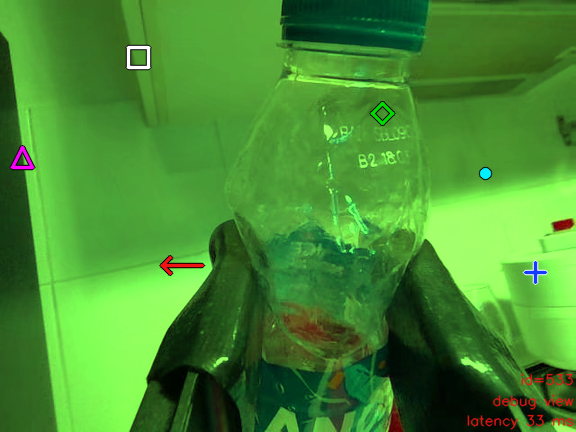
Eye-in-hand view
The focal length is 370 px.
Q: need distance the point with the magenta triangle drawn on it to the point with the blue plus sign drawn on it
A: Roughly 0.73 meters.
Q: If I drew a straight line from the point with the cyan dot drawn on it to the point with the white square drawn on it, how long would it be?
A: Roughly 0.73 meters.
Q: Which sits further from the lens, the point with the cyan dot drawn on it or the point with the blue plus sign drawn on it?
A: The point with the cyan dot drawn on it.
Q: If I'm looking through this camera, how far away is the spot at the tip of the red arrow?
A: Roughly 0.56 meters.
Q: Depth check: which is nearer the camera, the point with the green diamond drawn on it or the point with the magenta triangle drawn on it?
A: The point with the green diamond drawn on it.
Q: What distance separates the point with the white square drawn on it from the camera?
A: Roughly 0.41 meters.
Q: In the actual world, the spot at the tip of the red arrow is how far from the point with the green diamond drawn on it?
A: Roughly 0.54 meters.
